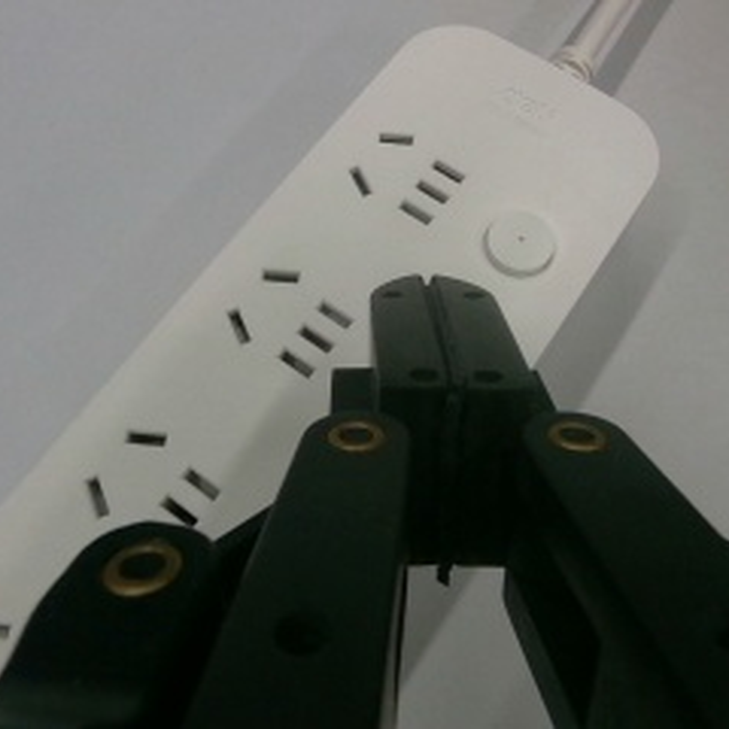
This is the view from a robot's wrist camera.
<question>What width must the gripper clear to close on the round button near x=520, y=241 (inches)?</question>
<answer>0.6 in</answer>
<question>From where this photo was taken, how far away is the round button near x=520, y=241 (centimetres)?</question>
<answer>14.0 cm</answer>
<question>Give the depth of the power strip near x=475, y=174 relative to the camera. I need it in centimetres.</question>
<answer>14.7 cm</answer>
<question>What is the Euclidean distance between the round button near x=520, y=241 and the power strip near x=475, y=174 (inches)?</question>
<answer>0.8 in</answer>
